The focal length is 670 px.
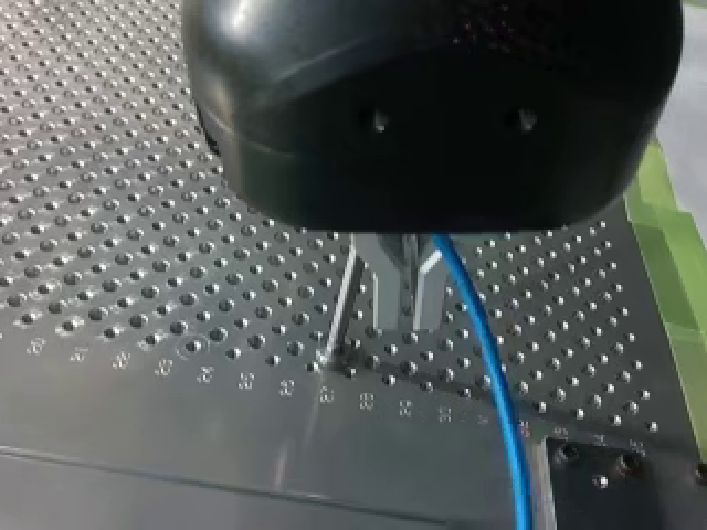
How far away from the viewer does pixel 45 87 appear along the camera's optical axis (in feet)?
1.519

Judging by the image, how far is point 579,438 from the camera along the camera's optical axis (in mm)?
335

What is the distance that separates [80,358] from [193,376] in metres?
0.053

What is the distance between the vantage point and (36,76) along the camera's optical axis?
0.470 metres

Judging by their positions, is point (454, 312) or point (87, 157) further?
point (87, 157)

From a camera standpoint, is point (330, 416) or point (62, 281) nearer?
point (330, 416)

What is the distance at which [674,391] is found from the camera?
36.8cm

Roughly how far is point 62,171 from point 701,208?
0.441 metres

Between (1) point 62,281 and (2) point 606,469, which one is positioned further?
(1) point 62,281

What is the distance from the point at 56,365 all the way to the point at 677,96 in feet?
1.877

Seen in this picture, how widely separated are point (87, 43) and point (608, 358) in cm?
42.7

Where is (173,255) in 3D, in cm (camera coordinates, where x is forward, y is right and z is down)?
(37.5, -10.0, -0.5)

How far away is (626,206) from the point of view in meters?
0.481

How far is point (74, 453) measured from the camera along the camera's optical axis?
0.285 metres

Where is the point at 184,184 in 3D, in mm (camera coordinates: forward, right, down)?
(417, -104, -50)

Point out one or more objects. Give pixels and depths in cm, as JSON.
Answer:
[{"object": "upright post", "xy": [341, 303], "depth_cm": 31.4}]

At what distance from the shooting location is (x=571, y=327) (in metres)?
0.388

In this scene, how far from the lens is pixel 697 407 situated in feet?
1.189
